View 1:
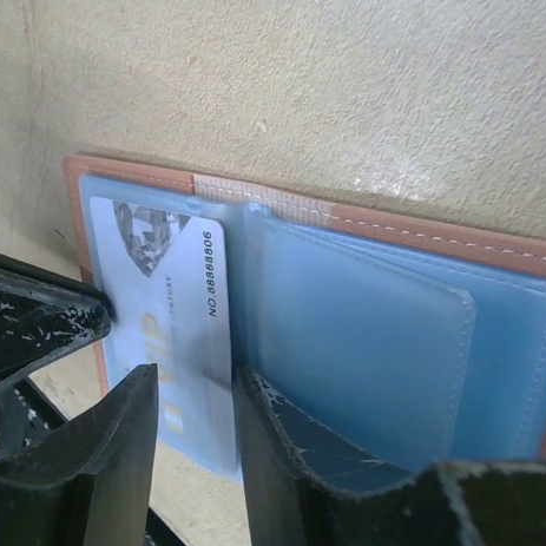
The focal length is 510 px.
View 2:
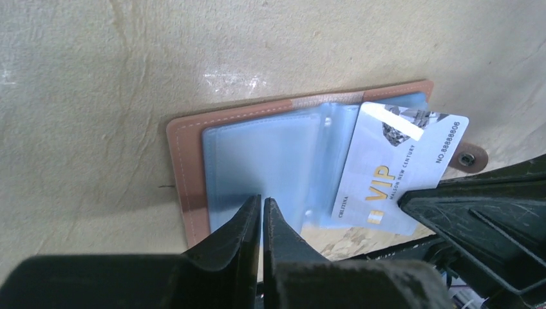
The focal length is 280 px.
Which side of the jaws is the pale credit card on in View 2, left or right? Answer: Right.
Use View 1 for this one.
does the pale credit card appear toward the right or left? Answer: Left.
